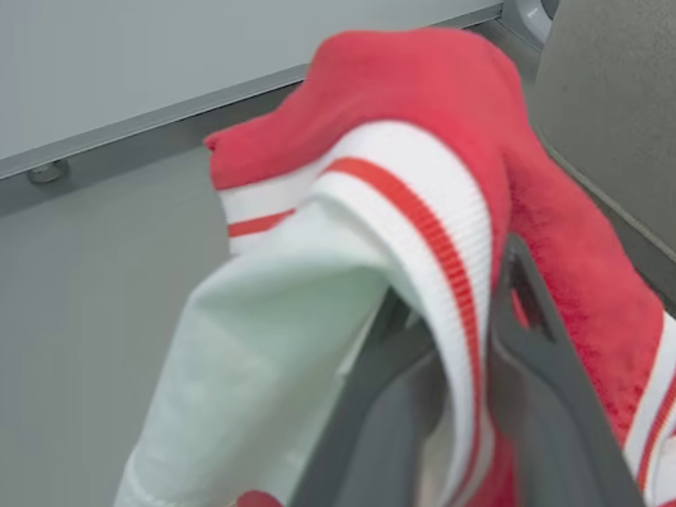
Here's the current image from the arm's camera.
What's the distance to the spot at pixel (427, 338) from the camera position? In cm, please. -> 8.4 centimeters
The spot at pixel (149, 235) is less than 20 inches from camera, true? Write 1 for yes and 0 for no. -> 0
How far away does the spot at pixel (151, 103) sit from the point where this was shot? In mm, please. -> 615 millimeters
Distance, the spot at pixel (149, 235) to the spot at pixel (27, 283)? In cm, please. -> 10.8 centimeters
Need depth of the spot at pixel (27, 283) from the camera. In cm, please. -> 59.9 centimeters
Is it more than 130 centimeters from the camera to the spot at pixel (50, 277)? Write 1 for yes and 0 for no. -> 0
